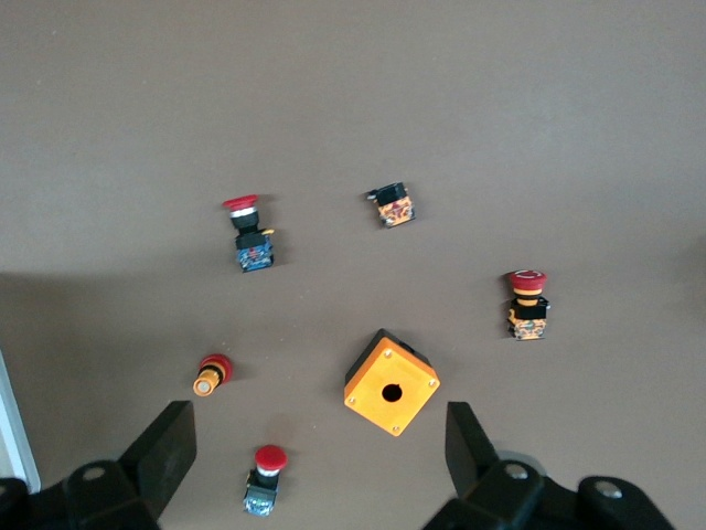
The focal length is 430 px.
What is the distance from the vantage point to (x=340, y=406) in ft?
1.697

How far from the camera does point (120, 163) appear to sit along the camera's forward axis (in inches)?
17.98

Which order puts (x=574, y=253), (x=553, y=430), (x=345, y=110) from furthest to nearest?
(x=553, y=430)
(x=574, y=253)
(x=345, y=110)

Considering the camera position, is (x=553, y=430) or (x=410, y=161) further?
(x=553, y=430)

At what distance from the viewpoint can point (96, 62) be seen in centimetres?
43.7

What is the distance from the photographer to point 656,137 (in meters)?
0.465

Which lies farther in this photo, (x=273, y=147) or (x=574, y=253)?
(x=574, y=253)

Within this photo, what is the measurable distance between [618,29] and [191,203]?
48.8 cm

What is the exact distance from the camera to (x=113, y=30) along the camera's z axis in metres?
0.432

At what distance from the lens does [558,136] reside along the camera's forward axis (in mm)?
462

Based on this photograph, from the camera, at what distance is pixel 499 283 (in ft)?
1.614

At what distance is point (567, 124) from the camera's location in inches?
18.10

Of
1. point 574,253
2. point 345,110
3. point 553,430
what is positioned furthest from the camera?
point 553,430

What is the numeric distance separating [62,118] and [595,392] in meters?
0.683

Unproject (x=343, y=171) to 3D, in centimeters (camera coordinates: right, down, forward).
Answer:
(-1.4, -10.6, 46.4)

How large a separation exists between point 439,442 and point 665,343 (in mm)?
298

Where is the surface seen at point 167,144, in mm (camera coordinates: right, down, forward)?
(-202, -134, 454)

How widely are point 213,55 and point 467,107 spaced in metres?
0.271

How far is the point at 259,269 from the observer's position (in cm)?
48.3

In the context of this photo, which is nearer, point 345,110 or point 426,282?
point 345,110

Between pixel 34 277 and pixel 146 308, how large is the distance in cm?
12.8

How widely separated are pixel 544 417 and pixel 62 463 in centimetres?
59.9

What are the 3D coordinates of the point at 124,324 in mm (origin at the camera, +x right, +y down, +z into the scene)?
(-268, 63, 491)
